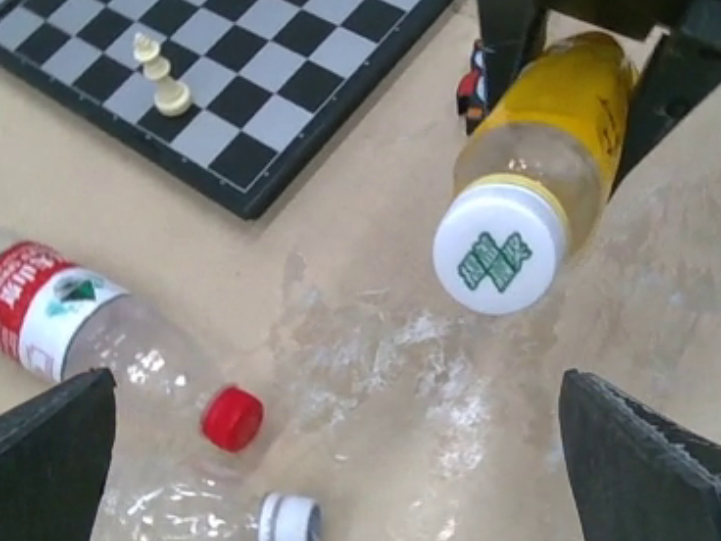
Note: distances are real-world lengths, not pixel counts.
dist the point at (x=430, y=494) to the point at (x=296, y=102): 26.8 centimeters
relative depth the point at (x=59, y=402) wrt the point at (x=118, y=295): -30.6 centimeters
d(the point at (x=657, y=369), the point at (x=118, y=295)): 30.0 centimeters
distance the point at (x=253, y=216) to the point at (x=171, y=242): 6.0 centimeters
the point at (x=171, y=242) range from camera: 50.2 centimeters
